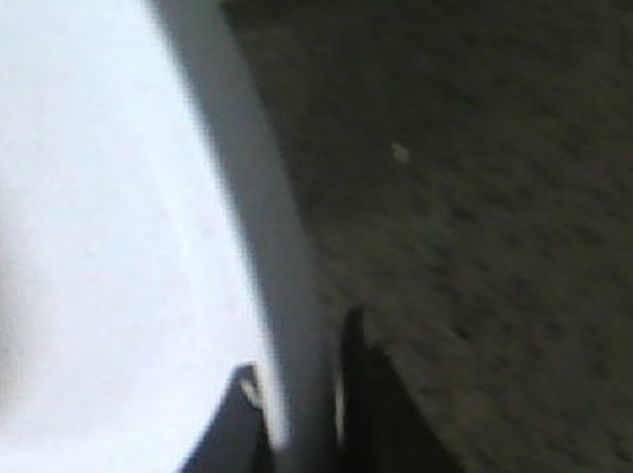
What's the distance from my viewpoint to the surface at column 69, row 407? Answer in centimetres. 15.5 centimetres
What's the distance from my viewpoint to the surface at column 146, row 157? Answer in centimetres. 13.0 centimetres
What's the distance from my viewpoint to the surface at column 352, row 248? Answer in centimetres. 22.6 centimetres
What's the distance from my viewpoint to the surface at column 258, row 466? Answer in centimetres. 8.9 centimetres
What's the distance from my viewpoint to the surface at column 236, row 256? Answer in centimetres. 8.5 centimetres
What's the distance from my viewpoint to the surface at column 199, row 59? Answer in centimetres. 8.7 centimetres
